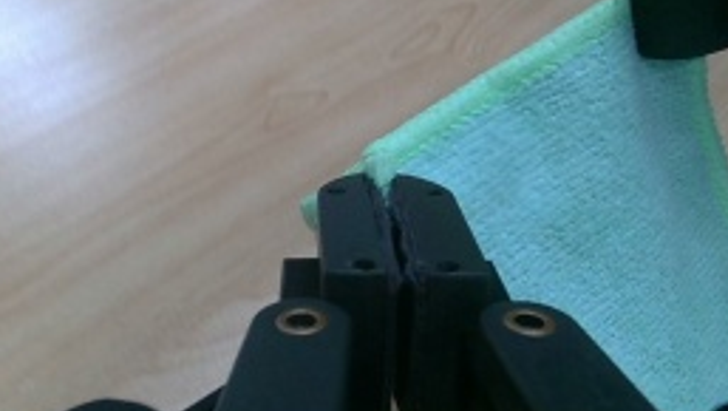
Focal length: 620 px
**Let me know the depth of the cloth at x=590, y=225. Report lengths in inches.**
5.0

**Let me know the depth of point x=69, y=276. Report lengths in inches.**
7.2

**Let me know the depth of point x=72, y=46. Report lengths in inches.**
9.9

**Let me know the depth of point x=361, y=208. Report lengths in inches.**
3.9

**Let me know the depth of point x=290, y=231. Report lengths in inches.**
8.0

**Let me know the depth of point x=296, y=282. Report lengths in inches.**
3.7

